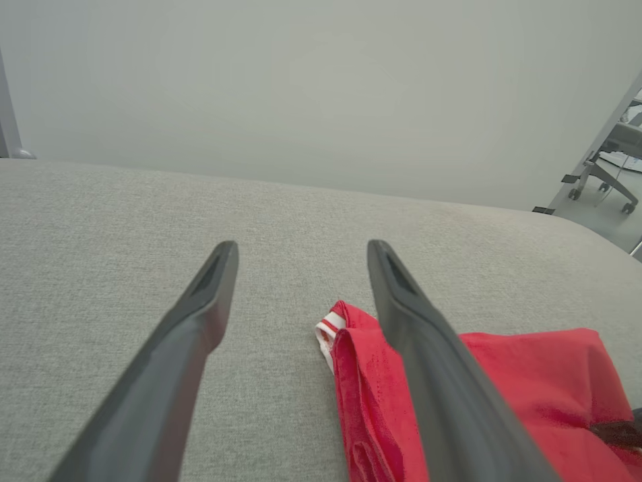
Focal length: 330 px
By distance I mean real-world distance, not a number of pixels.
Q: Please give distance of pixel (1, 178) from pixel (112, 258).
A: Roughly 20.2 cm.
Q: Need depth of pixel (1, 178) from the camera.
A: That's 31.2 cm.
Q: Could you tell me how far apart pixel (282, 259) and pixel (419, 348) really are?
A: Straight line: 23.6 cm.
